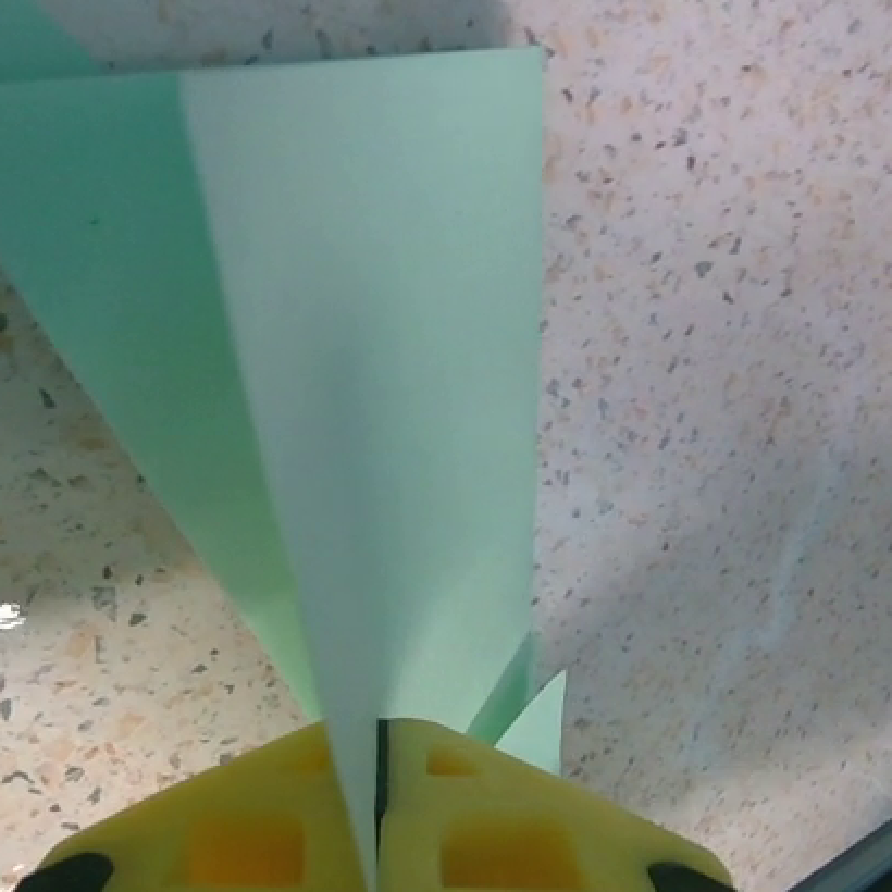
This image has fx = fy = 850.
- Image-frame vertical shift to point the fingers at the paper plane at (347,301): up
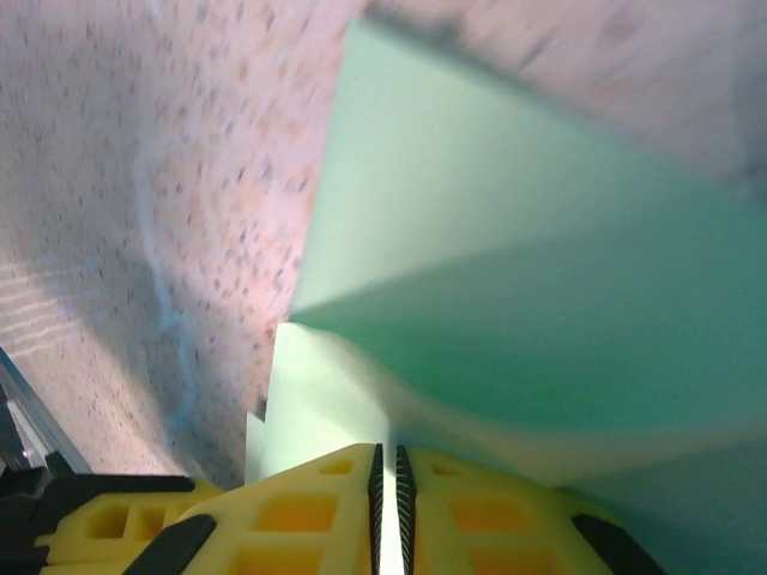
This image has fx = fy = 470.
- Image-frame vertical shift to point the fingers at the paper at (503,276): up
